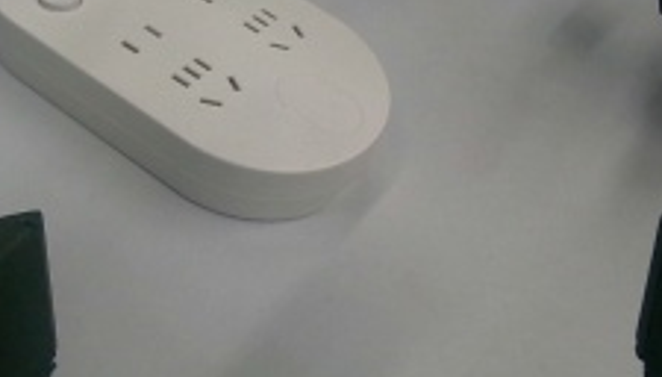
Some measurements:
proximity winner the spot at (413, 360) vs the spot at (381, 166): The spot at (413, 360).
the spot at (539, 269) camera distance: 10 inches.
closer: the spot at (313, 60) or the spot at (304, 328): The spot at (304, 328).
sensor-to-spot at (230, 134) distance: 9 inches.
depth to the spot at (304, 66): 10 inches.
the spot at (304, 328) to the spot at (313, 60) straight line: 4 inches.
